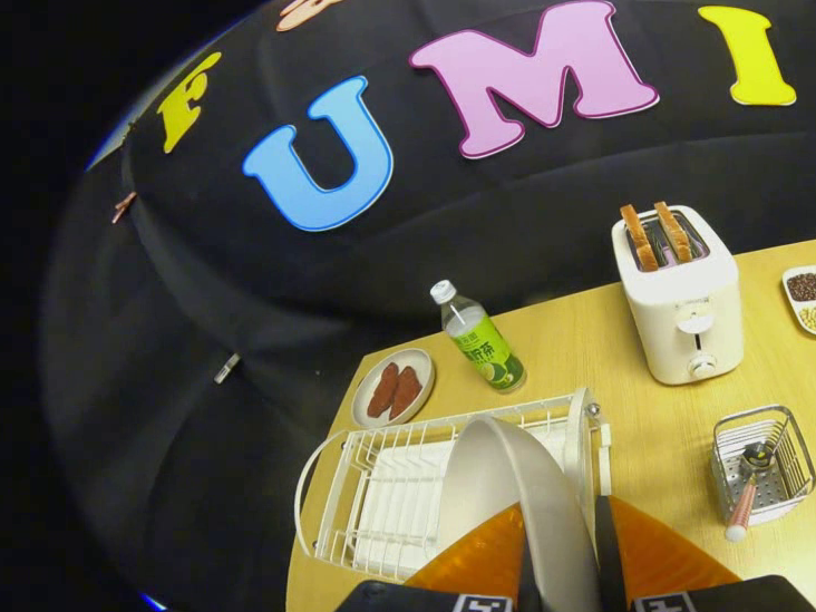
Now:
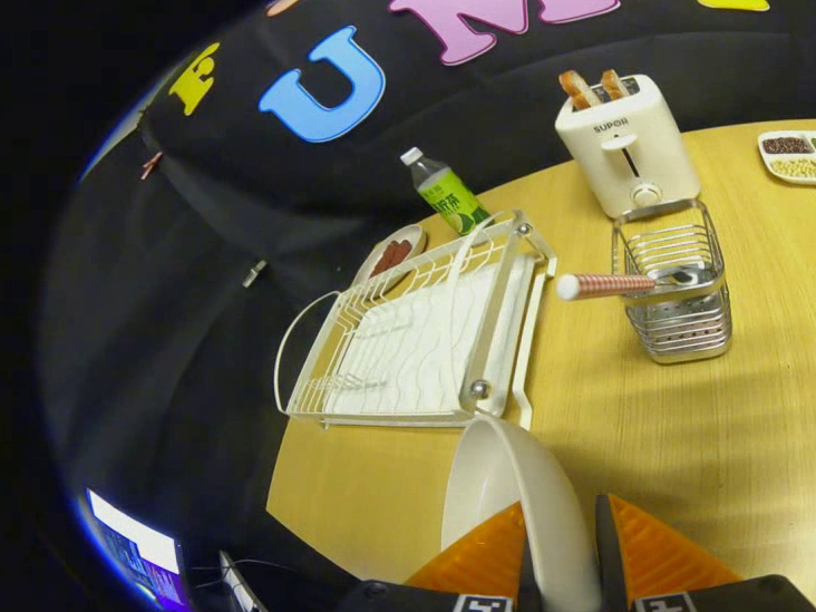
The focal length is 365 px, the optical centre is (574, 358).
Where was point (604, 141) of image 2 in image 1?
[681, 319]
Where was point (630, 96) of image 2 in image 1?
[701, 258]
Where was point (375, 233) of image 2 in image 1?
[359, 339]
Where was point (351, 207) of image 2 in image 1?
[337, 309]
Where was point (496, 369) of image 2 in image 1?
hidden
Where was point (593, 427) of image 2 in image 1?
hidden
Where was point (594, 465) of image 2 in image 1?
out of view
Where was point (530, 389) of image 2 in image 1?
hidden
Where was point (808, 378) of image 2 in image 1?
out of view
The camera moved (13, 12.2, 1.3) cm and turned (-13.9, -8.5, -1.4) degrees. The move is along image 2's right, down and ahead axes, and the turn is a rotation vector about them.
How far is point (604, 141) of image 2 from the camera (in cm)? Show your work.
Same point in image 1: (681, 319)
Lens distortion: too large to triangulate
Estimated depth ≈ 30.0 cm
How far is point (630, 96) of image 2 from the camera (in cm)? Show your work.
Same point in image 1: (701, 258)
Lens distortion: too large to triangulate
Estimated depth ≈ 28.2 cm
